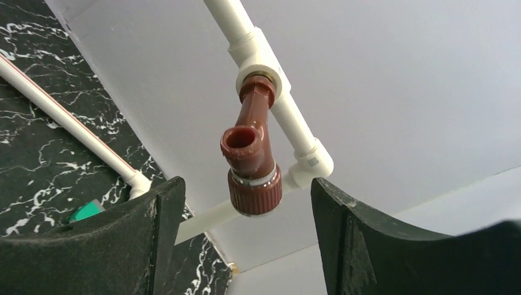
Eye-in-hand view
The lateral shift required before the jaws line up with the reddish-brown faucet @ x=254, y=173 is 0.4 centimetres right.
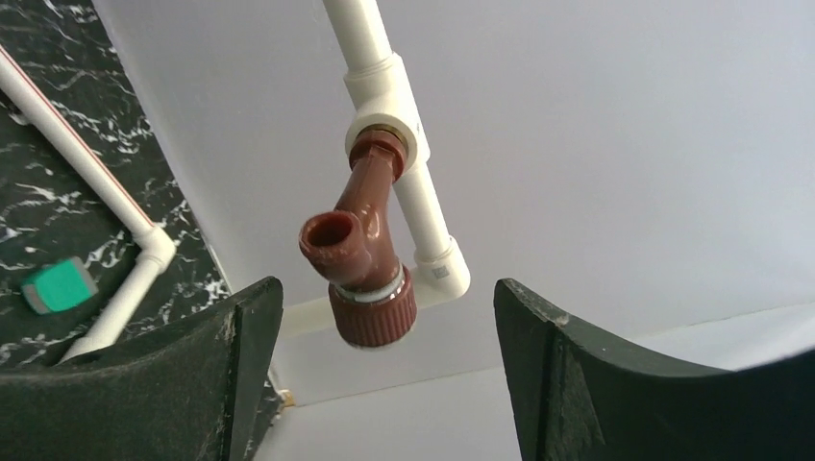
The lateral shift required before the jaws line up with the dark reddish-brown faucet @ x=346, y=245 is 1.1 centimetres left.
